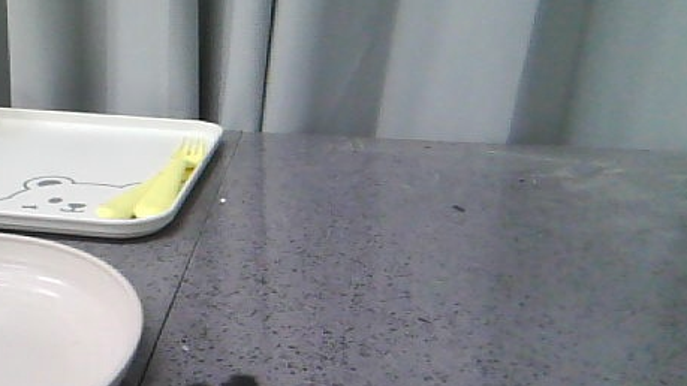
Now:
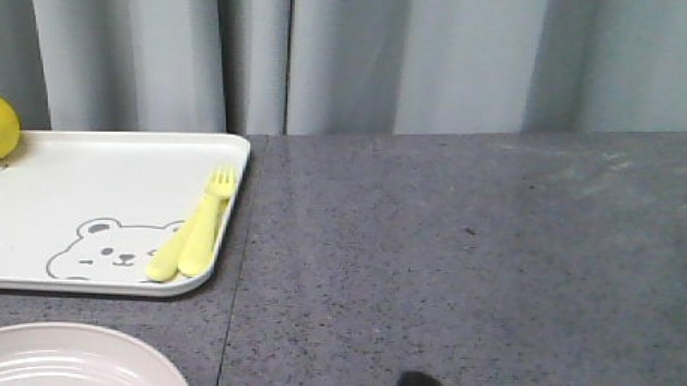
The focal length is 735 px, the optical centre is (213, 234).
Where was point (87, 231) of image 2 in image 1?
[36, 184]
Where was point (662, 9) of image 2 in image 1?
[652, 21]
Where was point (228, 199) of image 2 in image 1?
[195, 167]
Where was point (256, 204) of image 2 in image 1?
[226, 177]
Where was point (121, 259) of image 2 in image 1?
[71, 207]
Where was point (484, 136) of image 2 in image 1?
[469, 144]
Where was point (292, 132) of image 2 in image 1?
[268, 130]
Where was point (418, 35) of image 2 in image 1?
[404, 34]
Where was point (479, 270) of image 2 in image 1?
[470, 237]
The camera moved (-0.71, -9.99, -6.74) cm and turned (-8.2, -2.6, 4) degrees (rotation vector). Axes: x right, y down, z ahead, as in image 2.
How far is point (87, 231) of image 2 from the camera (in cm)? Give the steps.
Match in image 1: (36, 184)
Lens distortion: small
With the camera's turn undone = (36, 184) rotated by (8.2, 2.6, -4) degrees = (61, 89)
Disparity in y = 89 - 231 = -142 px
Pixels from centre = 89 - 234 = -145 px
Depth = (focal length * move down - pixels from centre * move ahead) / disparity = (735 * (-9.99) - (-145) * (-6.74)) / (-142) = (-7342.65 - 977.3) / (-142) = -8319.95 / (-142) = 58.6 cm
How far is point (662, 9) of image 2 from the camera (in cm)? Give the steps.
Match in image 1: (652, 21)
Lens distortion: small
With the camera's turn undone = (652, 21) rotated by (8.2, 2.6, -4) degrees = (705, -142)
Disparity in y = -142 - 9 = -151 px
Pixels from centre = -142 - 234 = -376 px
Depth = (focal length * move down - pixels from centre * move ahead) / disparity = (735 * (-9.99) - (-376) * (-6.74)) / (-151) = (-7342.65 - 2534.24) / (-151) = -9876.89 / (-151) = 65.4 cm
